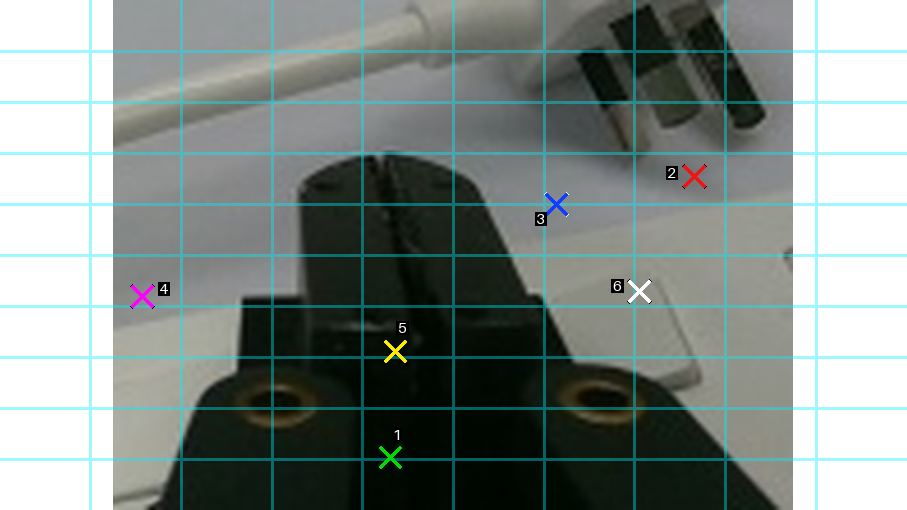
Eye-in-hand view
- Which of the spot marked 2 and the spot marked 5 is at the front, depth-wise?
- the spot marked 5
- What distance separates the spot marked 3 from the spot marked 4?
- 6.4 cm
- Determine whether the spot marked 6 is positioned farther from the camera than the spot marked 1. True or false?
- true
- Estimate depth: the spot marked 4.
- 14.8 cm
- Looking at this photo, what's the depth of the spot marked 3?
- 15.5 cm
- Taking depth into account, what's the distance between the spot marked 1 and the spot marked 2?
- 9.4 cm
